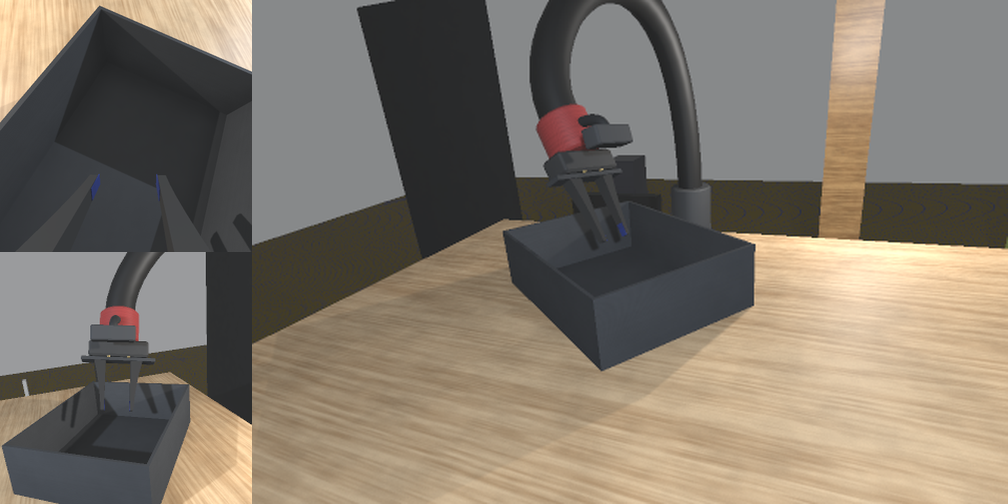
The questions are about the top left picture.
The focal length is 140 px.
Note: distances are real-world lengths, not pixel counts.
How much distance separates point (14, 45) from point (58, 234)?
276mm

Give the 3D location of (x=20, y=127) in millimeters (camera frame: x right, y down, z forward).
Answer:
(-85, 1, 126)

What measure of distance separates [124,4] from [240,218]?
0.366 meters

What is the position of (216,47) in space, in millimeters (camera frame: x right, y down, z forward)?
(171, -147, 255)

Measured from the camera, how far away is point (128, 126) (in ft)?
0.644

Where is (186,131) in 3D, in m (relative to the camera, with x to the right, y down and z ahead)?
(0.086, 0.008, 0.197)

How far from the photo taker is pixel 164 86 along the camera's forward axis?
0.216m

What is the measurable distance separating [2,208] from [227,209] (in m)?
0.220

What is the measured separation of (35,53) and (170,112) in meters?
0.222

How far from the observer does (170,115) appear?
0.204 m

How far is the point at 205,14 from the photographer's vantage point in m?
0.283

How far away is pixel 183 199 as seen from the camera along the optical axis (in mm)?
169

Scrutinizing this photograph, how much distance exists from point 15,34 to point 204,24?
33.2 cm

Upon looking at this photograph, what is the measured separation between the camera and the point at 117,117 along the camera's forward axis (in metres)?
0.200

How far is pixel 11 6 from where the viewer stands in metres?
0.260

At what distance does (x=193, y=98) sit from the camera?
20.9 centimetres

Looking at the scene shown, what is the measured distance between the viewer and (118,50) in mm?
197
